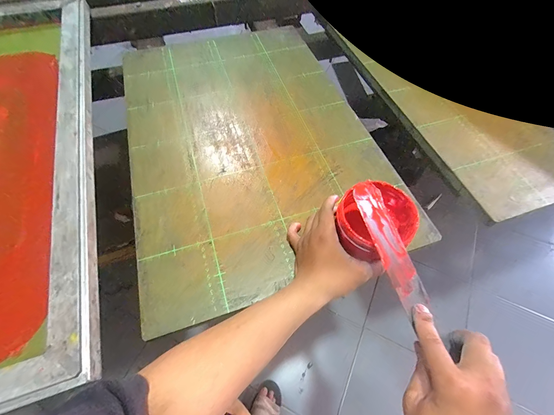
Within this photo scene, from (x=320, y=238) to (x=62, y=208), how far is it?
32.9 centimetres

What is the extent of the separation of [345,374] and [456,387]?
1037 millimetres

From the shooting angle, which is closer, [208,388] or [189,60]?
[208,388]

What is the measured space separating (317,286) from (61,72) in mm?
558

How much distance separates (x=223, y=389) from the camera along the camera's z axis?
0.235 metres

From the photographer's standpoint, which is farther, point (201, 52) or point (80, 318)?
point (201, 52)

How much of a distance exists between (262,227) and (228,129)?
201 mm

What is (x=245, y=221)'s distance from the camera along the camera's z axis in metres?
0.379

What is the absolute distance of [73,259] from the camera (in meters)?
0.309

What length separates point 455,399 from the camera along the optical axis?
19.0cm

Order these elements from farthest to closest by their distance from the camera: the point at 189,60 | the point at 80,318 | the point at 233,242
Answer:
the point at 189,60 → the point at 233,242 → the point at 80,318

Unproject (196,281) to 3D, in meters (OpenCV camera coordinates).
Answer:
(-0.102, 0.094, 0.335)

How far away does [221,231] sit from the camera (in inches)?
14.58

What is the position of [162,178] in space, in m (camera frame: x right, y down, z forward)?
(-0.179, -0.045, 0.414)

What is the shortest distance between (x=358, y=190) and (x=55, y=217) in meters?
0.374

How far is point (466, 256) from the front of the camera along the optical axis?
131.6 cm

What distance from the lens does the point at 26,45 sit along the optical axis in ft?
1.735

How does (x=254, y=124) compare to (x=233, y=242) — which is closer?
(x=233, y=242)

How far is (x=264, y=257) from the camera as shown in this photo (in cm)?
35.3

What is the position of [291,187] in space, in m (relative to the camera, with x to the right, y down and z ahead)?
(0.022, -0.030, 0.408)

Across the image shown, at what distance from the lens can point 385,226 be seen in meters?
0.284

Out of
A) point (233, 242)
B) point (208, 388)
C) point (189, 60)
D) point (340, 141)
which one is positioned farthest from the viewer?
point (189, 60)

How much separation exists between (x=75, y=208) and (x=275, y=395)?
39.35 inches
